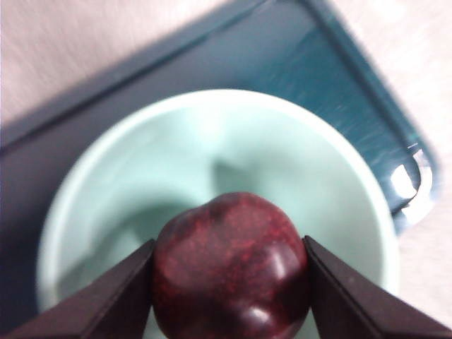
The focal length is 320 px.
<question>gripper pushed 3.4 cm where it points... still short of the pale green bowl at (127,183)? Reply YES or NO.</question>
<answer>NO</answer>
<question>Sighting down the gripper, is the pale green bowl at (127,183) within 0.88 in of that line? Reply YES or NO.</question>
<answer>NO</answer>
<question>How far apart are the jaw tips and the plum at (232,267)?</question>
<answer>The gap is 2.9 cm.</answer>
